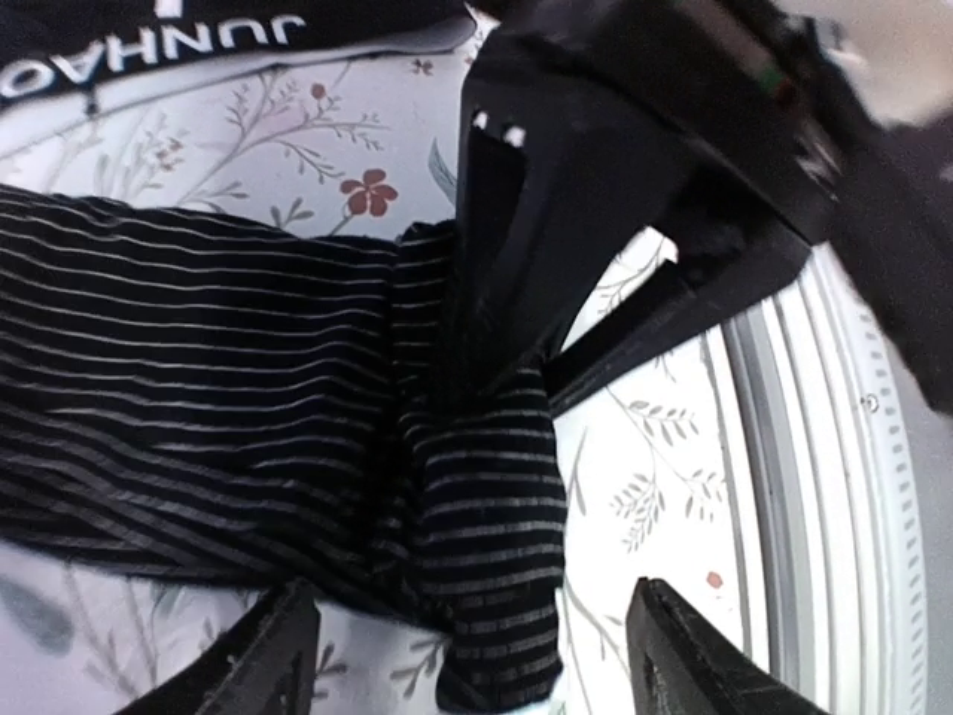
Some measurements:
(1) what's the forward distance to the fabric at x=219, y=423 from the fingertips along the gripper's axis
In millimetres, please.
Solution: about 24 millimetres
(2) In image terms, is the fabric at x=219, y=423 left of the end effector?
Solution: yes
